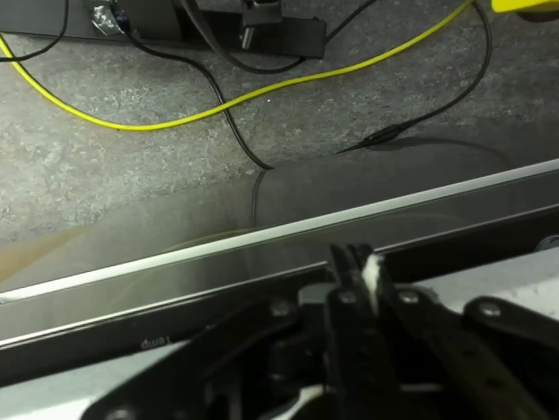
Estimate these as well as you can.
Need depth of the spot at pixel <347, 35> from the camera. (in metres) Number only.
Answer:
1.054
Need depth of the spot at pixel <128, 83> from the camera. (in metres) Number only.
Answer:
1.014
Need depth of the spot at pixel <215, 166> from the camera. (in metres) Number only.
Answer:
1.066
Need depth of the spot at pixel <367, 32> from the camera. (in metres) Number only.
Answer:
1.059
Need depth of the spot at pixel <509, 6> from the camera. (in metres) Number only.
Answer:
0.192
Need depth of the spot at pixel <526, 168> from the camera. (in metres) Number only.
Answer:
0.342
